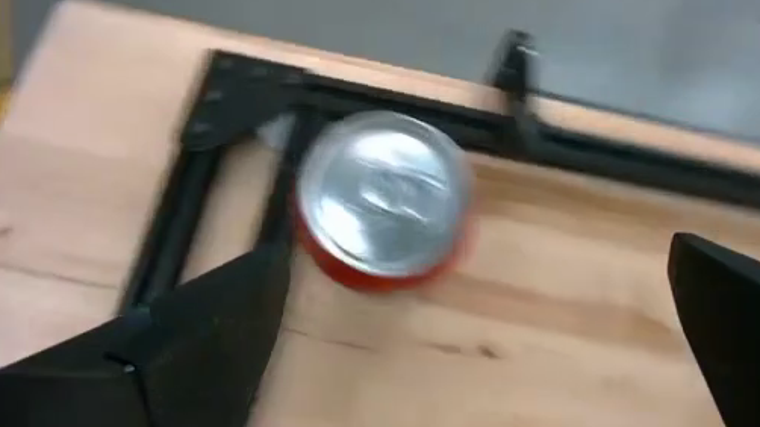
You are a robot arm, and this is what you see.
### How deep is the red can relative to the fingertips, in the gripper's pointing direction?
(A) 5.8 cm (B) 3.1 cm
(A) 5.8 cm

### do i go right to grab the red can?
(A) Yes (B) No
(B) No

